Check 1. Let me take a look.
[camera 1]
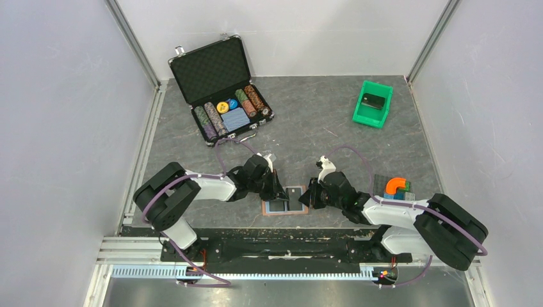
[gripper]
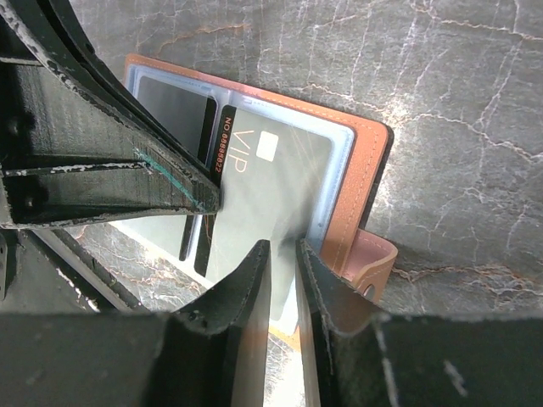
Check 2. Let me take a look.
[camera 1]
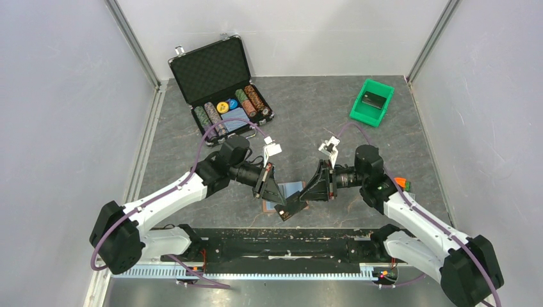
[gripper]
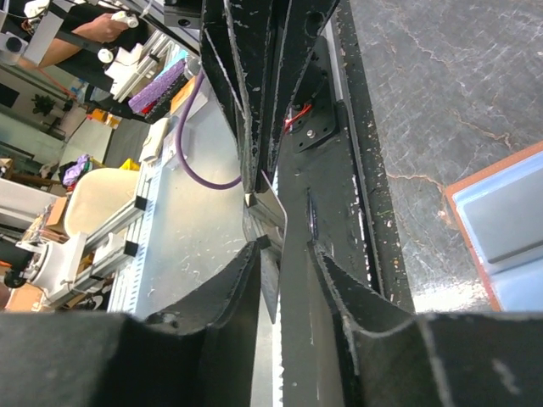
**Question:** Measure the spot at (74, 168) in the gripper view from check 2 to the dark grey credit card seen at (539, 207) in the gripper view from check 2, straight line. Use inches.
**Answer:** 153.1 in.

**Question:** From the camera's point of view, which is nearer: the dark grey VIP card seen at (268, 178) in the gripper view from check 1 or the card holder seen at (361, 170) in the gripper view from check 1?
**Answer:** The card holder.

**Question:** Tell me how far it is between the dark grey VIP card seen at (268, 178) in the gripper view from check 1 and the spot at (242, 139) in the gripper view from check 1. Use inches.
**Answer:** 0.8 in.

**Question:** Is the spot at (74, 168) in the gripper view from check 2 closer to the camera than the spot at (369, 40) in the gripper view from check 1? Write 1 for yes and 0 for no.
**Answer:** 0

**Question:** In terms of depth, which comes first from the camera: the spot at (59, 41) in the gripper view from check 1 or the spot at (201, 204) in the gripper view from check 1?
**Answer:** The spot at (59, 41) in the gripper view from check 1.

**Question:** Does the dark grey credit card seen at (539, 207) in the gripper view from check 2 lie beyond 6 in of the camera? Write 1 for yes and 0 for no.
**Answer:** 1

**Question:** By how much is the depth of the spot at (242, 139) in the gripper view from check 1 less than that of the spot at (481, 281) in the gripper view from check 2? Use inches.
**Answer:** 4.3 in.

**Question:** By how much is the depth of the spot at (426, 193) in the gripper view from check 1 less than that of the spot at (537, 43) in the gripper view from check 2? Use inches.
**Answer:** 7.2 in.

